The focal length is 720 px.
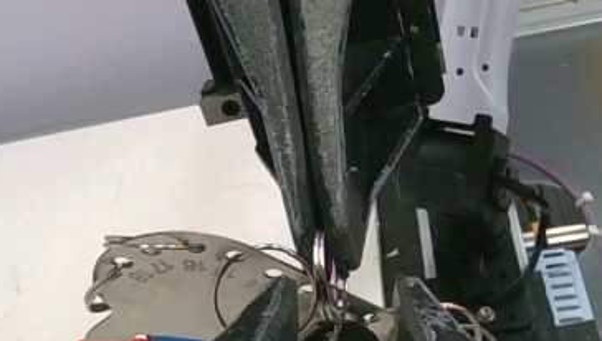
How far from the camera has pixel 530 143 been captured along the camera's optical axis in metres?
0.68

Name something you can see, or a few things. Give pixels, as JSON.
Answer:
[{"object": "round metal tag", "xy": [172, 272]}]

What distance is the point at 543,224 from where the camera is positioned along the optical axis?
57.2 centimetres

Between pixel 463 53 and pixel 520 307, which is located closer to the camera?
pixel 463 53

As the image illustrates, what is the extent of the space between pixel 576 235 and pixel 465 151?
0.466 feet

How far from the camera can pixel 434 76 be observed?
0.21 meters

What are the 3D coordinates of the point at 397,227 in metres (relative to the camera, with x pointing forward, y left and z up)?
(0.655, -0.090, -0.053)

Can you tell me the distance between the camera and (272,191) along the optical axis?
2.367 feet

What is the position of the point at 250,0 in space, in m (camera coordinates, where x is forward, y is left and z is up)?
(0.172, 0.011, 0.040)

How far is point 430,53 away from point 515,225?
1.420 feet

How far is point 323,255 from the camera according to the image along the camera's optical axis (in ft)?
0.53

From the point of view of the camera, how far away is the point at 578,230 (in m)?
0.58

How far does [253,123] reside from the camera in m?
0.18

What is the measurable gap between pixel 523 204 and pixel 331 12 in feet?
1.64

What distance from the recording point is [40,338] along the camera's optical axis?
678mm

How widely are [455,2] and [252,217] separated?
30.4 centimetres

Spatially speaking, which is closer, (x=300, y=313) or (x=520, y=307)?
(x=300, y=313)

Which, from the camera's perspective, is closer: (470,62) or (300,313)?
(300,313)
